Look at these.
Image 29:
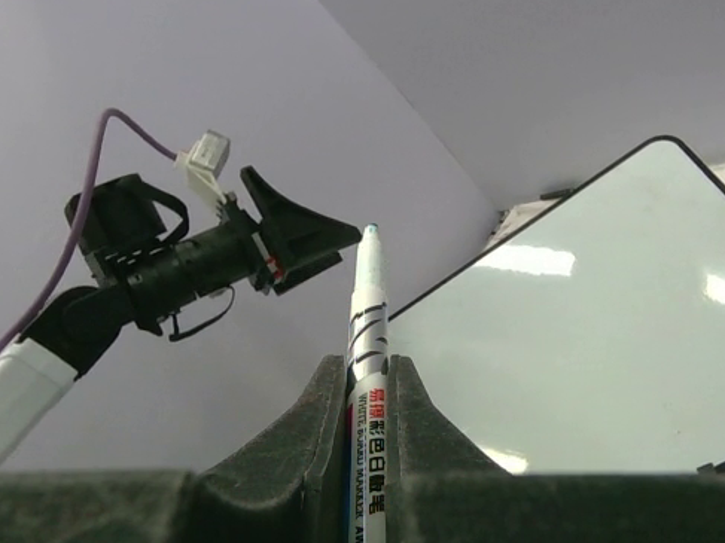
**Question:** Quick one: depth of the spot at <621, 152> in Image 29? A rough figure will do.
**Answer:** roughly 828 mm

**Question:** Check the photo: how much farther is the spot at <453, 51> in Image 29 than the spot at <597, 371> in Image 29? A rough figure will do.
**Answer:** roughly 374 mm

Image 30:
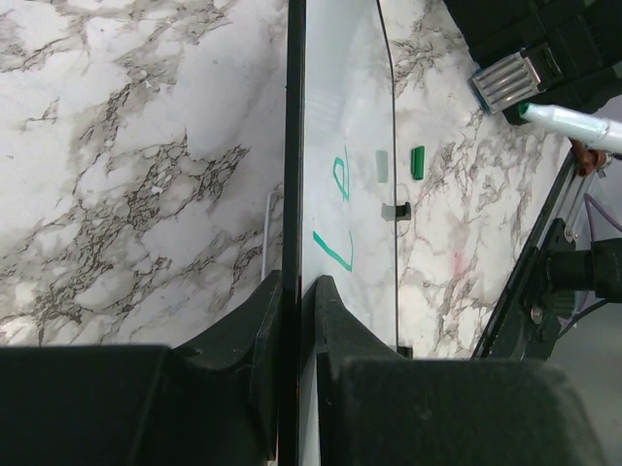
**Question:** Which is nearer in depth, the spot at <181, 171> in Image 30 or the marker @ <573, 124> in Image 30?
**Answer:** the marker @ <573, 124> in Image 30

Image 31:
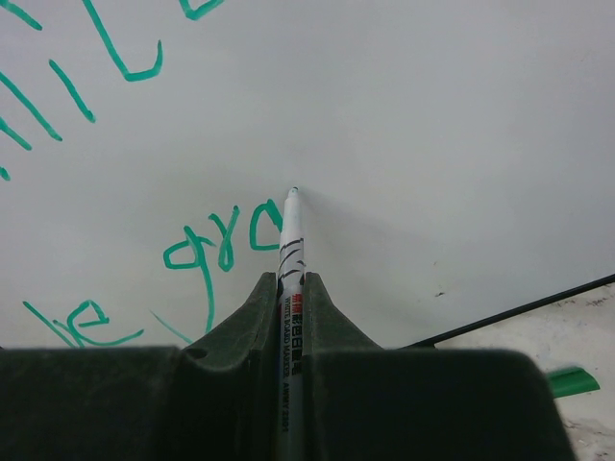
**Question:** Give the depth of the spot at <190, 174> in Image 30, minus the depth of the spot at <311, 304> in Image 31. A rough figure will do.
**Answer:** 208 mm

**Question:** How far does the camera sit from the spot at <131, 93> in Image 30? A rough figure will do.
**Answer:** roughly 296 mm

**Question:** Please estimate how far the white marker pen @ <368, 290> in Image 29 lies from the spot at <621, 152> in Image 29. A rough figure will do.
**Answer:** roughly 791 mm

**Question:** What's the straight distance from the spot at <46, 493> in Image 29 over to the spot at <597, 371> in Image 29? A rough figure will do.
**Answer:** roughly 519 mm

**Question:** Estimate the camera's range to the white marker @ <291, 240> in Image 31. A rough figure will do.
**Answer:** roughly 152 mm

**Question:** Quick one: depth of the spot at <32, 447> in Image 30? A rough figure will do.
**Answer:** roughly 30 mm

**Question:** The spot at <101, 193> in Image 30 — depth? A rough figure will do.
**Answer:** roughly 278 mm

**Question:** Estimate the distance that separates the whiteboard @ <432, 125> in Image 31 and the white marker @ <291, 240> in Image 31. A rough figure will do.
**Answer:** roughly 86 mm

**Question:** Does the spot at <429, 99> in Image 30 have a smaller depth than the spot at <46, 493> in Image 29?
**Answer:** no

